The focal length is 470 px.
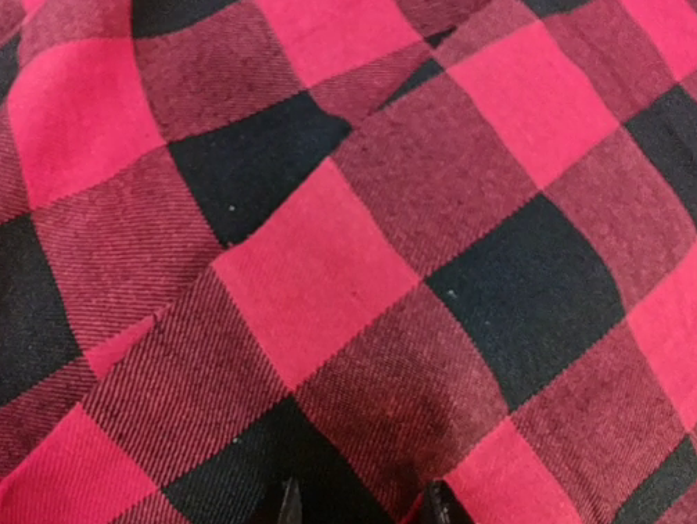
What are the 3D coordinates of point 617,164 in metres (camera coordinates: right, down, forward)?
(0.072, -0.026, 0.111)

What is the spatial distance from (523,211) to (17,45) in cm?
15.9

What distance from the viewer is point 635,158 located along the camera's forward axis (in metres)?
0.11

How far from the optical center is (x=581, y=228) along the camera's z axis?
0.10 metres

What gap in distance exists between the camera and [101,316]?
0.10 m

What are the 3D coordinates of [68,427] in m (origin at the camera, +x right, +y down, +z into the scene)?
(-0.062, 0.037, 0.088)

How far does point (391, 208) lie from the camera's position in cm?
10.5

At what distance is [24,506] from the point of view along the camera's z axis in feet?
0.27

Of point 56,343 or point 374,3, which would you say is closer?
point 56,343

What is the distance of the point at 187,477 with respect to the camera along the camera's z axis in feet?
0.29

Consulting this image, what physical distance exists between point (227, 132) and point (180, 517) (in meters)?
0.09

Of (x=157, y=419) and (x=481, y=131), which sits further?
(x=481, y=131)

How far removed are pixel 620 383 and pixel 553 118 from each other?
0.07 m

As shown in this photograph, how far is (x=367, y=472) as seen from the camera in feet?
0.30

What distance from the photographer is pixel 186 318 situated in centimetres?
9.6

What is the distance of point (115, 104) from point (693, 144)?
0.17 meters

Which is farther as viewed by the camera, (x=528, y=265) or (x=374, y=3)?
(x=374, y=3)

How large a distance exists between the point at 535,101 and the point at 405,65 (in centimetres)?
3.7

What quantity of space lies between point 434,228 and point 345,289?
0.02 meters

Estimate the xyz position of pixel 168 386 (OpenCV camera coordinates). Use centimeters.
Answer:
(-3.8, 2.6, 9.2)

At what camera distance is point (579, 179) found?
109 millimetres
